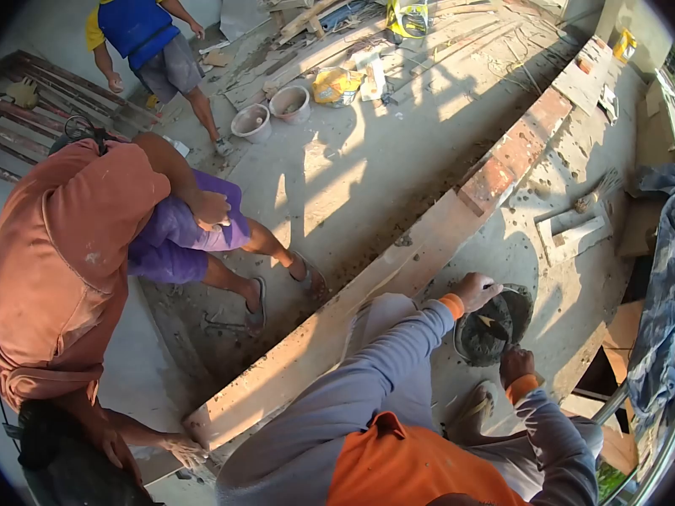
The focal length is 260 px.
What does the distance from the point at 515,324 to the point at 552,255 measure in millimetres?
327

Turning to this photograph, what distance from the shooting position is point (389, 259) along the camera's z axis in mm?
688

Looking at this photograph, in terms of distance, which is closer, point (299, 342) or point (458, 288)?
point (458, 288)

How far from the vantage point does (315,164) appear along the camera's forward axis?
1313mm

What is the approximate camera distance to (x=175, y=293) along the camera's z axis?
126.2 centimetres

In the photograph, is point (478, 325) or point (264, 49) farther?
point (264, 49)

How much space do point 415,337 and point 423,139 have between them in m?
1.166

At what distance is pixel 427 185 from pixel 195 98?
136.0 centimetres

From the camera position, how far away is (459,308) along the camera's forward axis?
451 millimetres

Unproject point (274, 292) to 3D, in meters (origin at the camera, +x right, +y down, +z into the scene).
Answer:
(-0.284, 0.178, 1.142)

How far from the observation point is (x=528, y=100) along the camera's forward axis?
3.925 feet

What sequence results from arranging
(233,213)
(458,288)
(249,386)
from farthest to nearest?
(233,213) > (249,386) > (458,288)

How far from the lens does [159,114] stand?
1867 millimetres

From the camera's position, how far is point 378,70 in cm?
130.8

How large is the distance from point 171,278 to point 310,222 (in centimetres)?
70.0

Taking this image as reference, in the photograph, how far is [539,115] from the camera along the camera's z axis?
2.347 feet

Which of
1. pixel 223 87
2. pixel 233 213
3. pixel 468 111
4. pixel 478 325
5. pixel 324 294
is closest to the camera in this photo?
pixel 478 325

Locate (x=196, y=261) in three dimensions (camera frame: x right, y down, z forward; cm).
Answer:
(-45.6, 2.5, 75.5)

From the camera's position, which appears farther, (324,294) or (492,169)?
(324,294)

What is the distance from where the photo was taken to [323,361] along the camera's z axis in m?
0.652

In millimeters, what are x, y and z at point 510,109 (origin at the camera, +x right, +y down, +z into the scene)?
(1114, -925, 1207)

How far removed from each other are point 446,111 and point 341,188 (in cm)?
79.9

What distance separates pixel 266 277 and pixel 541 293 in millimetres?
1132
